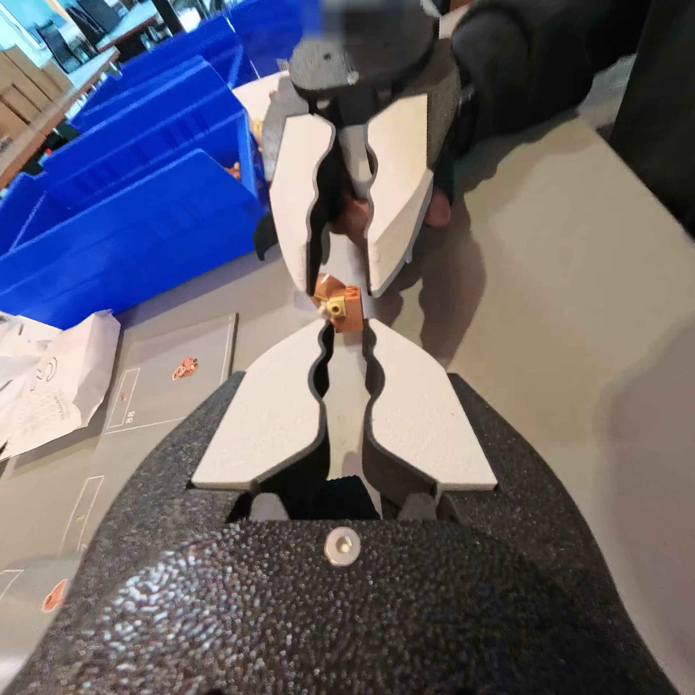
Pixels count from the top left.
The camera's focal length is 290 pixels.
* **closest to lens, point (426, 517) or point (244, 395):** point (426, 517)
* **depth at point (582, 642) (inches):** 1.6
* **farther from camera (point (664, 491) vs point (669, 168)):** point (669, 168)
* **closer one (point (156, 378), point (146, 108)):** point (156, 378)
* **range point (244, 395) to point (156, 378) (inches):** 9.1
